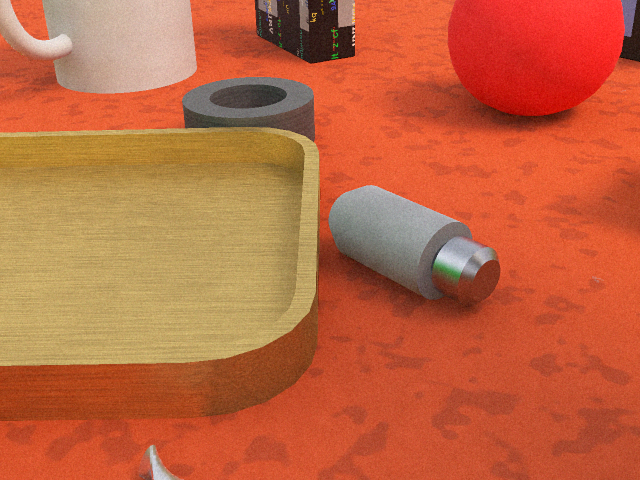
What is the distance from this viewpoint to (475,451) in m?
0.167

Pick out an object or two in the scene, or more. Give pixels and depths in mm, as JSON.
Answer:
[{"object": "plug", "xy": [413, 245], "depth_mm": 209}]

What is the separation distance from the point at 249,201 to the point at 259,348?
0.105m

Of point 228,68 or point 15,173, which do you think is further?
point 228,68

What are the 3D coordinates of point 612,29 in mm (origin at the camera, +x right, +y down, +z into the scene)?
(117, -84, 315)

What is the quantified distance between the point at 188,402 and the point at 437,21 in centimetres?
39.8

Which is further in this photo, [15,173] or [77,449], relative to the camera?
[15,173]

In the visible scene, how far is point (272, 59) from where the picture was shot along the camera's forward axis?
444 millimetres

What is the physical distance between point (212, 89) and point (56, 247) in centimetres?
11.6

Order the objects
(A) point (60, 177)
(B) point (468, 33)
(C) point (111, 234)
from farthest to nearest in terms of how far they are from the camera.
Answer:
1. (B) point (468, 33)
2. (A) point (60, 177)
3. (C) point (111, 234)

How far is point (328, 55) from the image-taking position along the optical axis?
17.17 inches

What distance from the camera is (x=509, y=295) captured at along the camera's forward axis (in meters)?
0.220

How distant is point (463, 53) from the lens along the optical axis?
330 millimetres

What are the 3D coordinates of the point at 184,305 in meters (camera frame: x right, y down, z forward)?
(-0.037, 0.018, 0.215)

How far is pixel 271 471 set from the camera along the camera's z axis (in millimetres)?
163

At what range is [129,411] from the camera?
17.8cm

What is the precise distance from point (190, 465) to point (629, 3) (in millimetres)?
356

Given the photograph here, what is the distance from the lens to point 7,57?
0.464 meters
